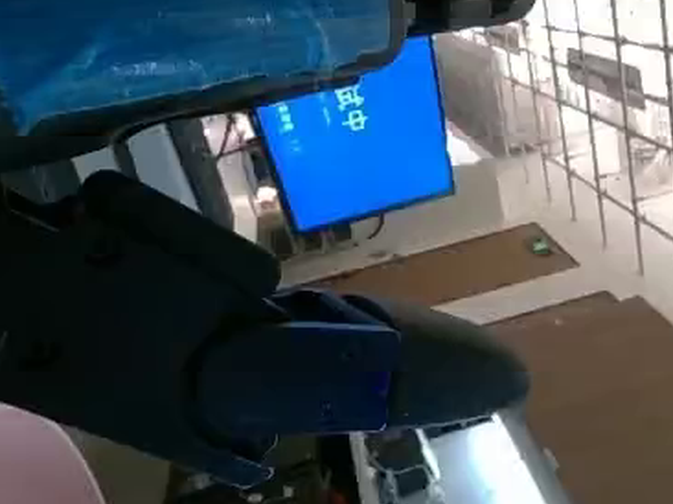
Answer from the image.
[request] depth from camera for pixel (604, 361)
Answer in feet. Just the number.
[reply] 10.2
[request] Guess how far pixel (626, 366) is from the lens. Answer in feet. Just the number.
[reply] 10.0
[request] Depth to pixel (662, 447), please. Answer in feet. Just the number.
[reply] 8.5
